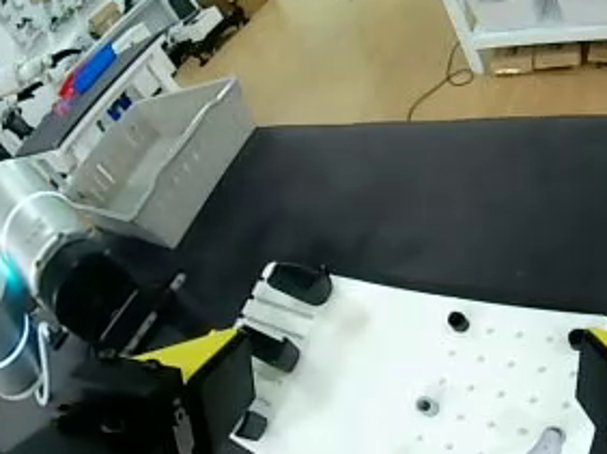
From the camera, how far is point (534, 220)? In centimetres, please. Estimated at 29.7 centimetres.
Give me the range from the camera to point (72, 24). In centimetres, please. Looks like 390.4 centimetres.
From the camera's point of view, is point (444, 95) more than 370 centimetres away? no
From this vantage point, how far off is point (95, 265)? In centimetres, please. Depth: 32.0 centimetres.
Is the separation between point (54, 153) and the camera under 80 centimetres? no
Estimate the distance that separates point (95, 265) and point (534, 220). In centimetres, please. The distance is about 32.6 centimetres.
